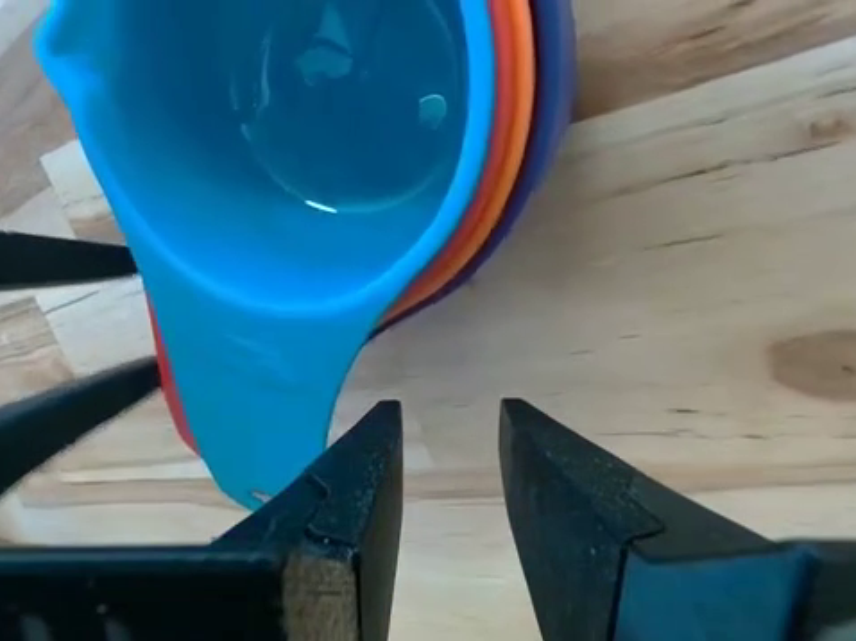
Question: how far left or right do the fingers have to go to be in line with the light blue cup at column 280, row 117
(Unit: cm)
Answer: 3.8cm left, roughly.

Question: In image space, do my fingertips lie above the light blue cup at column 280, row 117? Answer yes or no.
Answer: No.

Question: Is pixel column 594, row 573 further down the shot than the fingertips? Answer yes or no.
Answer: Yes.

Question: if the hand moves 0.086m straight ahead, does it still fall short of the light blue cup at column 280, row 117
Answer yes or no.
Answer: no

